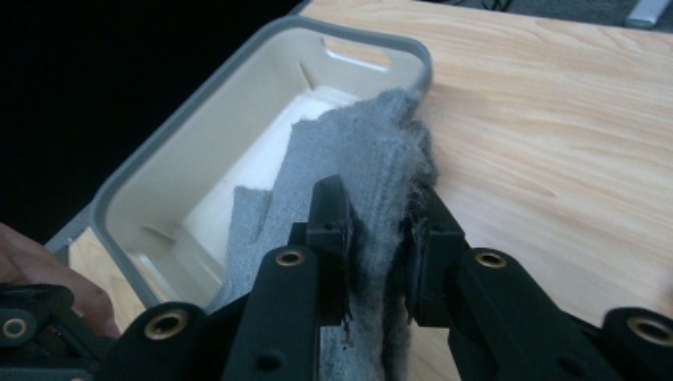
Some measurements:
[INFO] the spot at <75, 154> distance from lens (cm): 67.8
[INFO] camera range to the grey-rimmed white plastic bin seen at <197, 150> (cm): 34.1
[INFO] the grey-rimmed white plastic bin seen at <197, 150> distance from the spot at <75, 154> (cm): 50.8
